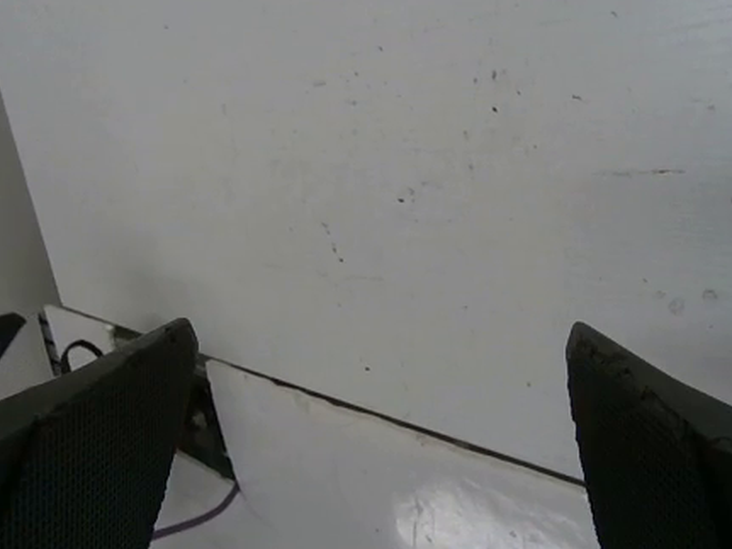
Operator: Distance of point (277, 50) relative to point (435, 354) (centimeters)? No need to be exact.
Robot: 20
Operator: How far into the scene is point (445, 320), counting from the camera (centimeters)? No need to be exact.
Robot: 36
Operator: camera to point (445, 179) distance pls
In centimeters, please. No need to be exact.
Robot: 33
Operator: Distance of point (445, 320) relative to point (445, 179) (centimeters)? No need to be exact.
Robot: 8
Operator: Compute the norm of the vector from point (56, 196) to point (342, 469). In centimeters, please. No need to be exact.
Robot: 47
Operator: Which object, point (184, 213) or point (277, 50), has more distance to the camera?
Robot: point (184, 213)
